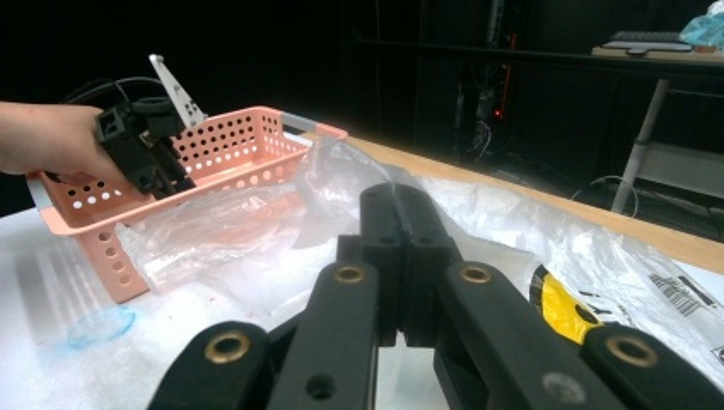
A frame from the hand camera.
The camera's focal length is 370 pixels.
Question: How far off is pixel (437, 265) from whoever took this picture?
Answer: About 8.1 cm from the camera.

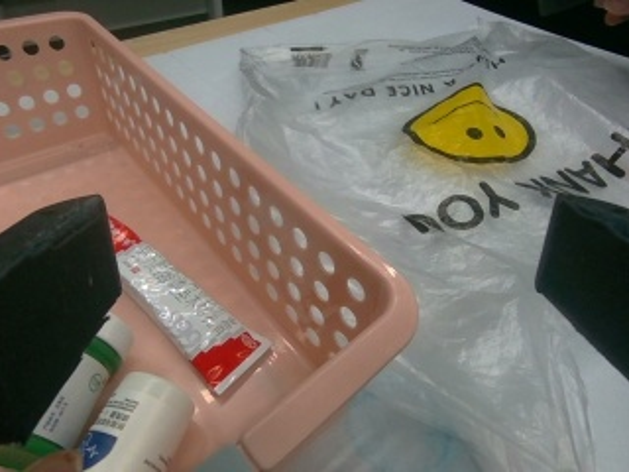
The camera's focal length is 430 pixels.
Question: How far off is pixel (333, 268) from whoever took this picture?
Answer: About 15.0 cm from the camera.

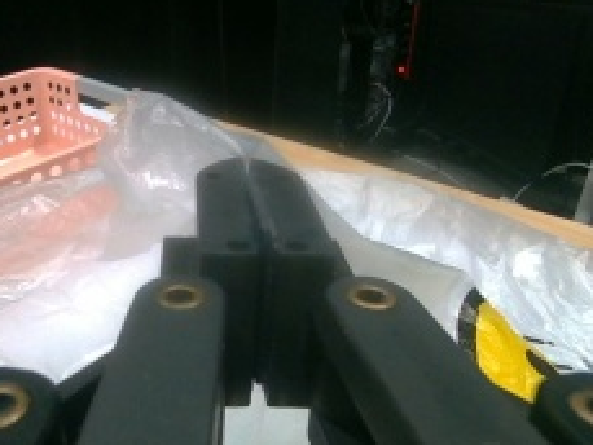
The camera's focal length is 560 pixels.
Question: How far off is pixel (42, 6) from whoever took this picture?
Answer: About 113.5 cm from the camera.

